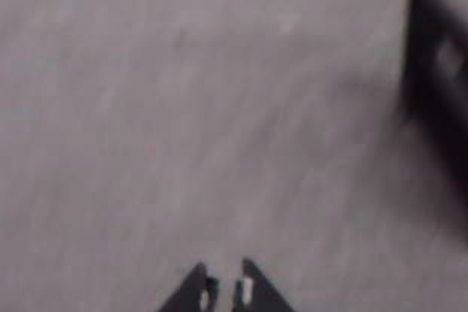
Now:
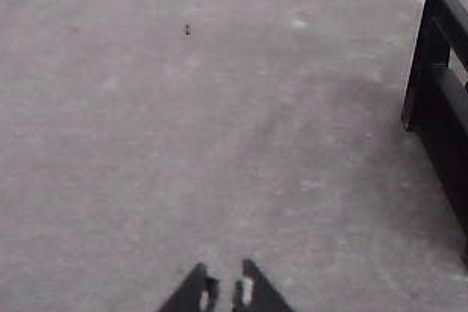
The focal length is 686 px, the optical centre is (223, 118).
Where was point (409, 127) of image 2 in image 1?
[408, 115]
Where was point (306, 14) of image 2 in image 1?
[297, 15]
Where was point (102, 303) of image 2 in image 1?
[114, 311]
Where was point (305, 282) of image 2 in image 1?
[314, 274]
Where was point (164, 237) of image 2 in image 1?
[171, 241]
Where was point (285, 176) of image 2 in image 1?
[288, 173]
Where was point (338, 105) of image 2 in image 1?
[335, 100]
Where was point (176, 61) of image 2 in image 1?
[172, 71]
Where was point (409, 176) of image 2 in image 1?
[411, 163]
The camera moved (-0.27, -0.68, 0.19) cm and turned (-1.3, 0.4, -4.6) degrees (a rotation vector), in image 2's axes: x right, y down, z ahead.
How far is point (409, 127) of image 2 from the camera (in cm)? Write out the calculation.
Same point in image 1: (408, 115)
Lens distortion: small
Corrected for the turn = (408, 115) rotated by (1.3, -0.4, 4.6) degrees = (403, 114)
Parallax in y = 114 - 127 = -13 px
Pixels from centre = 114 - 118 = -4 px
Depth = (focal length · move down - pixels from centre · move ahead) / parallax = (686 · (-0.68) - (-4) · 0.19) / (-13) = (-466.48 - (-0.76)) / (-13) = -465.72 / (-13) = 35.8 cm
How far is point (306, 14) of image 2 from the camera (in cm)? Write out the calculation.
Same point in image 1: (297, 15)
Lens distortion: small
Corrected for the turn = (297, 15) rotated by (1.3, -0.4, 4.6) degrees = (301, 5)
Parallax in y = 5 - 14 = -9 px, too small to triangulate
Depth by eye ≈ 49.1 cm
